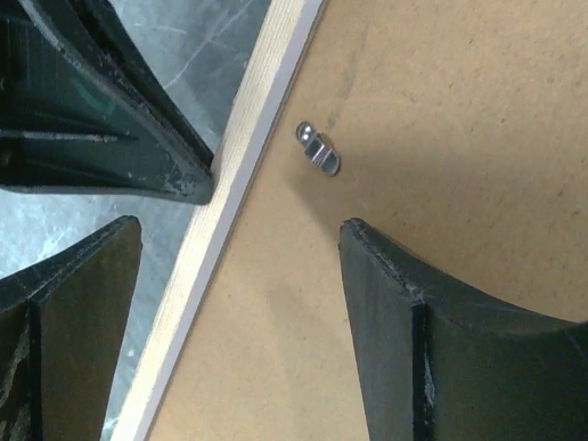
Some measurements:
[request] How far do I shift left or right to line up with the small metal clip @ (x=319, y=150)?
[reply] Right by 2.6 centimeters.
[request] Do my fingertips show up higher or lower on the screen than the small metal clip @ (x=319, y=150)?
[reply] Lower.
